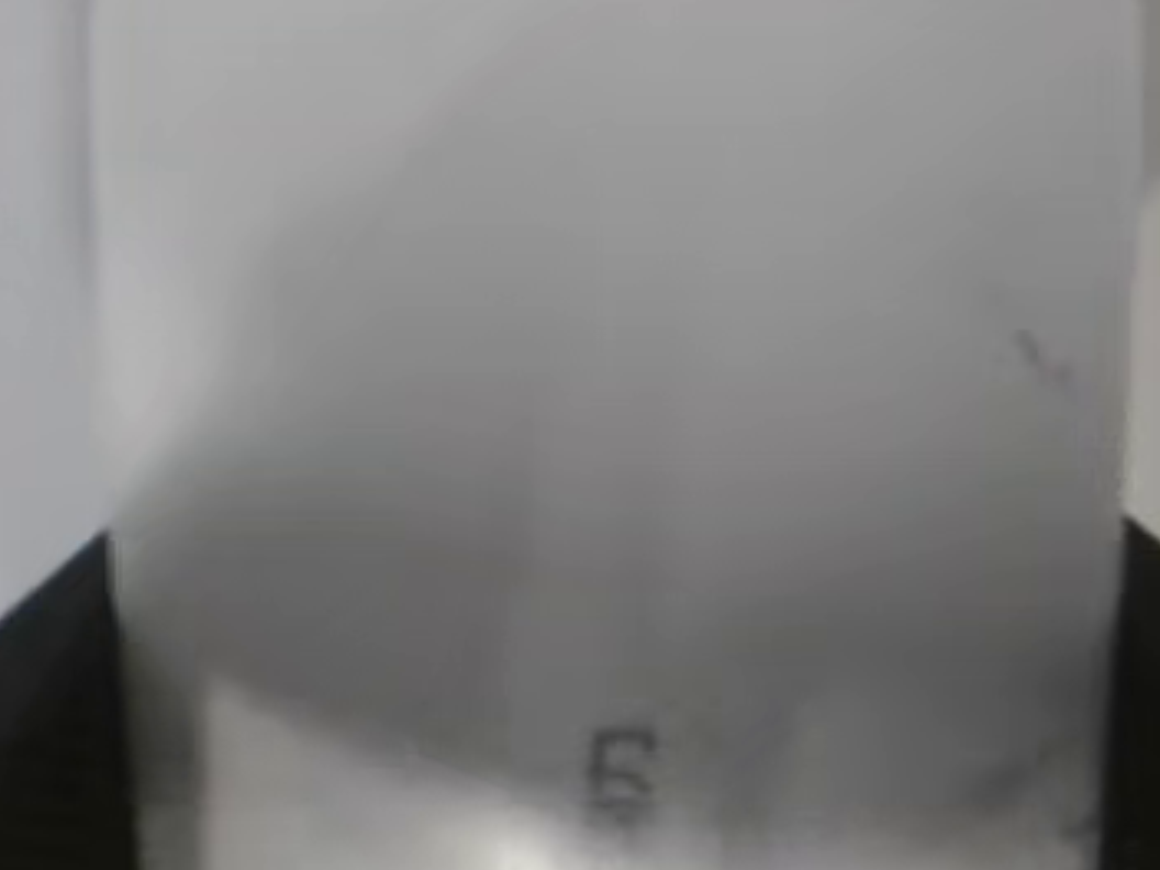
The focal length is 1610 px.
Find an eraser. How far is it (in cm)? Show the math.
Pixel: (617, 298)
Opposite edges: (110, 453), (1122, 453)
Size in pixels = 1122 - 110 = 1012 px
Real size ≈ 6.1 cm
Distance from the camera = focal length * real size / size in pixels = 1610 * 6.1 / 1012 = 9.7 cm
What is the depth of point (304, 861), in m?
0.10
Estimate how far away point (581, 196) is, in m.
0.10
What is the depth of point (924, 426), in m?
0.10
